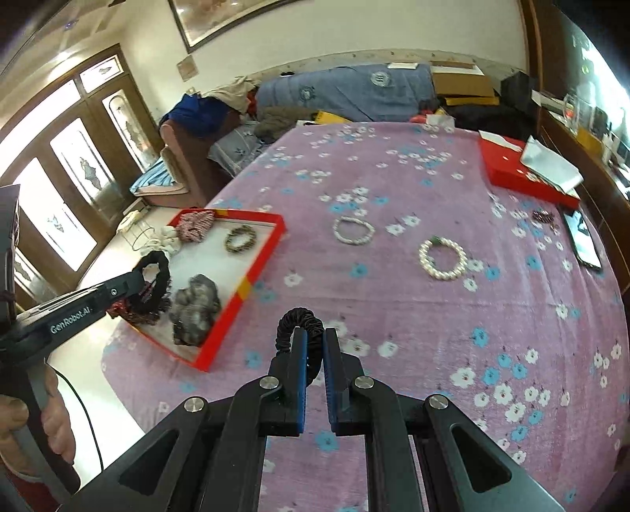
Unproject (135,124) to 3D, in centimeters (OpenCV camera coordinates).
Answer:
(-256.3, -215.2, 232.4)

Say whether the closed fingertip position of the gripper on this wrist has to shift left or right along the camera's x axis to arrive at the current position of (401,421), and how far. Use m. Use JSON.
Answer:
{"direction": "right", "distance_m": 0.024}

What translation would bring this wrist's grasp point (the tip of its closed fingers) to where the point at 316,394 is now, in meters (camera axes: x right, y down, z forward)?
(0.004, 0.091, 0.100)

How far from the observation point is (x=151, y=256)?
178 millimetres

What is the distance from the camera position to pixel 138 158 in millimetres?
2620

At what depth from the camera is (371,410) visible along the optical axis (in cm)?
6.2

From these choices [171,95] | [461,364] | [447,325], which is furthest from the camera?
[171,95]

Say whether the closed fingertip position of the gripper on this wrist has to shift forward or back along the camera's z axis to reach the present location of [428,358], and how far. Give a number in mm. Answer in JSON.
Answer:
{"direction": "forward", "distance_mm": 93}

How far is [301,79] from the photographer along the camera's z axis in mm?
1435

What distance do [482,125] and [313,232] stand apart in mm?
1167

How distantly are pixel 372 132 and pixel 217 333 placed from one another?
24.76 inches

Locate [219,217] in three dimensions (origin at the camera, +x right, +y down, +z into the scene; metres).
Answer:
(-0.181, -0.106, 0.444)

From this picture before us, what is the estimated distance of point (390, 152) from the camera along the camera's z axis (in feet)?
1.620

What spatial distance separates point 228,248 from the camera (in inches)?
15.02

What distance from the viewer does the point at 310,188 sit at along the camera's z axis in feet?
1.516

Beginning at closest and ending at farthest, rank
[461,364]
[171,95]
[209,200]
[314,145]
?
[461,364]
[314,145]
[209,200]
[171,95]

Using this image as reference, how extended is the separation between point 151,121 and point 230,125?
7.175ft

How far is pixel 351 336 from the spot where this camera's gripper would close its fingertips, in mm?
143

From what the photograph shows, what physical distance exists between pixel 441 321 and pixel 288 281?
204 mm

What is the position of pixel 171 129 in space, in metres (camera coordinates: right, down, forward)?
(-1.004, -1.028, 1.310)

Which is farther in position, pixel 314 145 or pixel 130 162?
pixel 130 162

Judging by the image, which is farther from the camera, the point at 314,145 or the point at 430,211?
the point at 314,145

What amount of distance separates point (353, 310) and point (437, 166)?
37.6 cm

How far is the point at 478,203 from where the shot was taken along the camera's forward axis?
0.337 m

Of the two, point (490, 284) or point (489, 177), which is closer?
point (490, 284)

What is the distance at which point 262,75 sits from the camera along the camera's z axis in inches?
64.91

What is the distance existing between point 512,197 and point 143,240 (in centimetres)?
285.9
